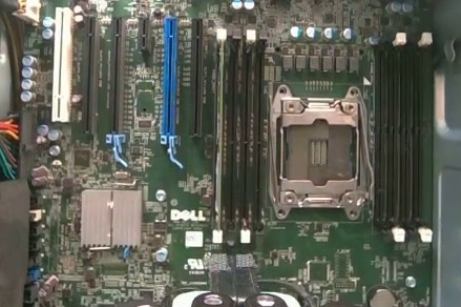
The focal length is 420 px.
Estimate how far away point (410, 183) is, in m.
0.323
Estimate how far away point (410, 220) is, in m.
0.319
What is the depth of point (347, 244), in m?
0.322
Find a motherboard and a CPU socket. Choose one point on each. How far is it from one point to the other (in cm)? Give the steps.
Motherboard: at (233, 107), depth ≈ 32.2 cm
CPU socket: at (317, 150), depth ≈ 32.1 cm
Offset across the image ≈ 7.3 cm
Depth offset = 32.2 − 32.1 = 0.1 cm
Distance = √(offset across the image² + depth offset²) = √(7.3² + 0.1²) = 7.3 cm
